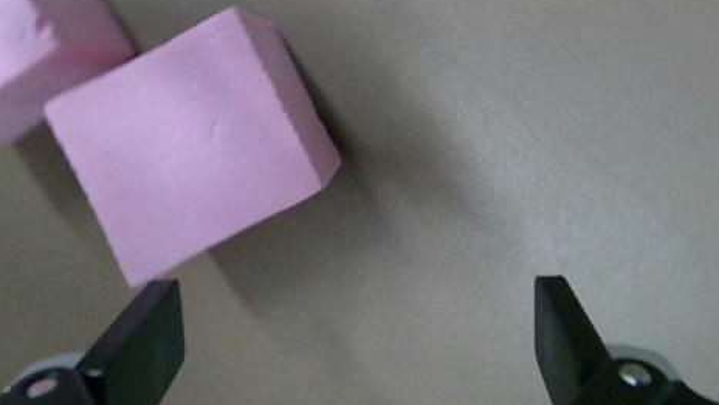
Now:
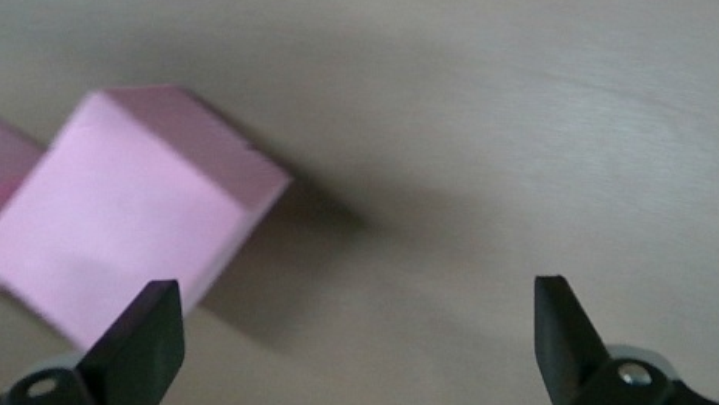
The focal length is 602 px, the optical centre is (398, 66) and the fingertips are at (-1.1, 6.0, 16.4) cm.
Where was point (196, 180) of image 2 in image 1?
[290, 136]
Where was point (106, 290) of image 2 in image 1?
[155, 200]
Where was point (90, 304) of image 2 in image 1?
[134, 206]
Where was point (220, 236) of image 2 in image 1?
[287, 198]
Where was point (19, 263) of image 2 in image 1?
[86, 135]
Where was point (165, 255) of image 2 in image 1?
[226, 192]
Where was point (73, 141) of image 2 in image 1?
[188, 46]
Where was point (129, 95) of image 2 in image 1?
[251, 24]
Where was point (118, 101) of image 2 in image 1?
[245, 28]
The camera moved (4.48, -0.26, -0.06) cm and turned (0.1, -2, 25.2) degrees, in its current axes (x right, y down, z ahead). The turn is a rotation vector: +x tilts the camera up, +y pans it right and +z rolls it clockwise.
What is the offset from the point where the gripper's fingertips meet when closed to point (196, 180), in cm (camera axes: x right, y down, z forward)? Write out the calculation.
In image 1: (290, 136)
Lens distortion: small
With the camera's turn undone = (290, 136) rotated by (-0.1, 2, -25.2) degrees = (351, 171)
Shift in x = 351 − 196 = 155 px
Pixels from centre = 351 − 398 = -47 px
Depth = (focal length × move right − pixels from centre × move ahead) ÷ shift = (602 × 4.48 − (-47) × (-0.06)) ÷ 155 = (2696.96 − 2.82) ÷ 155 = 2694.14 ÷ 155 = 17.4 cm
Right of the camera = (x − centre x) × depth ÷ focal length = (196 − 398) × 17.4 ÷ 602 = -5.8 cm
Down from the camera = (y − centre y) × depth ÷ focal length = (180 − 66) × 17.4 ÷ 602 = 3.3 cm
Offset = (right, down, depth) − fingertips = (-5.8, 3.3, 17.4) − (-1.1, 6.0, 16.4) = (-4.7, -2.7, 1.0) cm
Would the fingertips close on that exact spot? no
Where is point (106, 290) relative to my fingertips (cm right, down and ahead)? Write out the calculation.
In image 1: (155, 200)
Lens distortion: small
With the camera's turn undone = (155, 200) rotated by (-0.1, 2, -25.2) degrees = (257, 285)
Shift in x = 257 − 106 = 151 px
Pixels from centre = 257 − 398 = -141 px
Depth = (focal length × move right − pixels from centre × move ahead) ÷ shift = (602 × 4.48 − (-141) × (-0.06)) ÷ 151 = (2696.96 − 8.46) ÷ 151 = 2688.5 ÷ 151 = 17.8 cm
Right of the camera = (x − centre x) × depth ÷ focal length = (106 − 398) × 17.8 ÷ 602 = -8.6 cm
Down from the camera = (y − centre y) × depth ÷ focal length = (290 − 66) × 17.8 ÷ 602 = 6.6 cm
Offset = (right, down, depth) − fingertips = (-8.6, 6.6, 17.8) − (-1.1, 6.0, 16.4) = (-7.5, 0.6, 1.4) cm
Would the fingertips close on that exact spot? no
